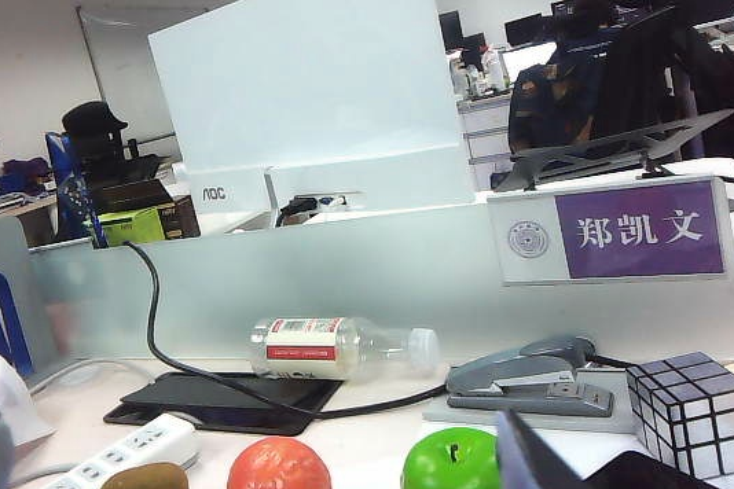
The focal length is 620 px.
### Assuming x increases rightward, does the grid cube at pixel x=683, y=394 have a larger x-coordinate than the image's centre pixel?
yes

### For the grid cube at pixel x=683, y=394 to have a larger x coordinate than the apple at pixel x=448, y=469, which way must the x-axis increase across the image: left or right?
right

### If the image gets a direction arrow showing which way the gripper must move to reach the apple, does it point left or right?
right

